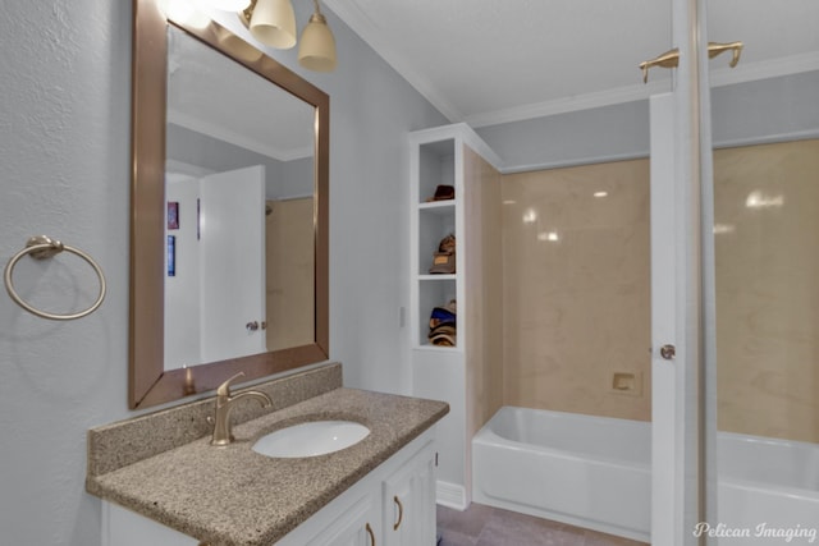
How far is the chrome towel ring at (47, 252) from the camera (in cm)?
90.7
